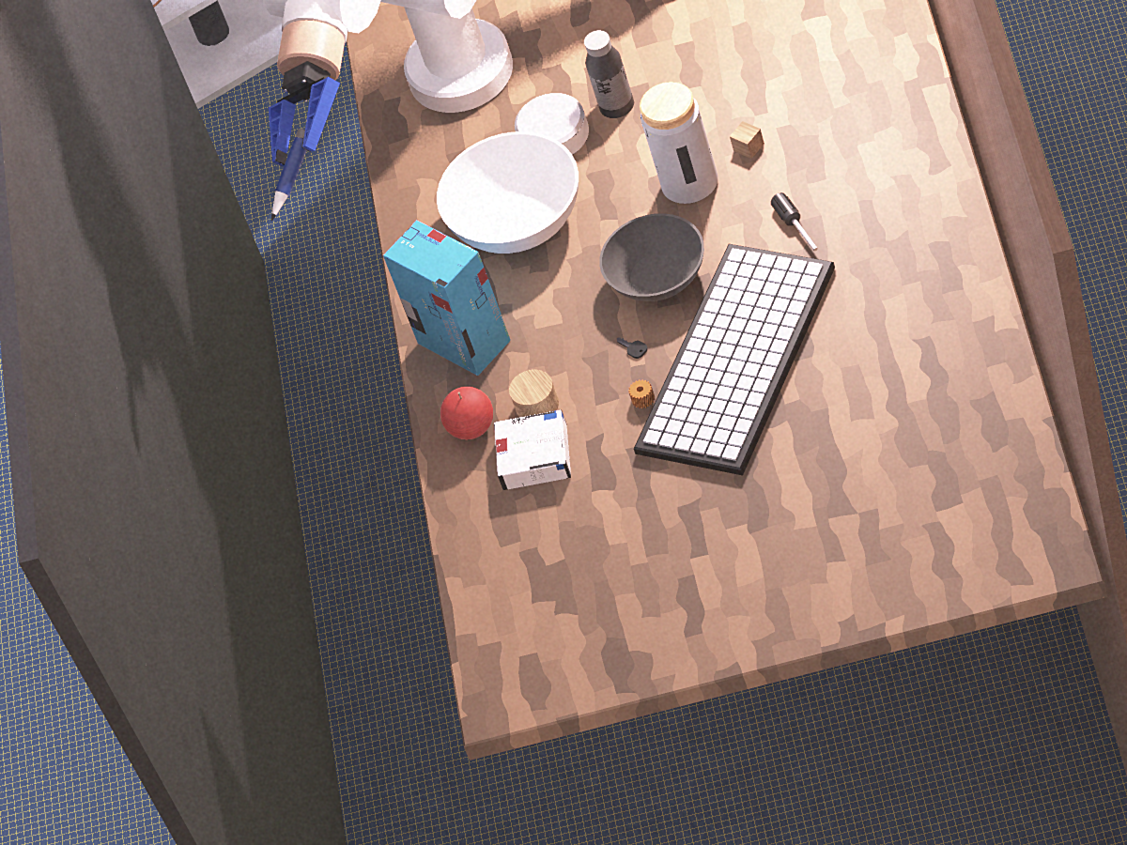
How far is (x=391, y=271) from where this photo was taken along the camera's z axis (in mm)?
4477

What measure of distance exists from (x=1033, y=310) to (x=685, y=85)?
0.49m

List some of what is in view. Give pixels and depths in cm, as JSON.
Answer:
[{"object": "keyboard", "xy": [734, 359], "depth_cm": 444.8}, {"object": "bowl", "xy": [509, 192], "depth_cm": 468.7}]

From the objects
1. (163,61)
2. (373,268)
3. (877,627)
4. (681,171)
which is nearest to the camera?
(877,627)

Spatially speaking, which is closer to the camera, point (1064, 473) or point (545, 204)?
point (1064, 473)

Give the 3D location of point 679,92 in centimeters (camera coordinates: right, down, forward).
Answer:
(13.2, -37.7, 453.1)

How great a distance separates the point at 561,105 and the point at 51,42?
60.6 cm

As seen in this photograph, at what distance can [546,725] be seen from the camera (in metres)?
4.22

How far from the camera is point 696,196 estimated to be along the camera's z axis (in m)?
4.61

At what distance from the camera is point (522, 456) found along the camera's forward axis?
14.478 ft

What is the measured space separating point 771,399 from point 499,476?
12.37 inches

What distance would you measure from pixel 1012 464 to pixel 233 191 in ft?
6.13

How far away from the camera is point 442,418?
4.46 metres

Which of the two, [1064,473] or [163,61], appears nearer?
[1064,473]

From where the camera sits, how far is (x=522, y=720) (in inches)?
166.55

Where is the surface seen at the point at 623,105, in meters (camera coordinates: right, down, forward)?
(0.071, -0.377, 4.717)

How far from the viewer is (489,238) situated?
15.252 feet

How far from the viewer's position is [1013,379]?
4.36m
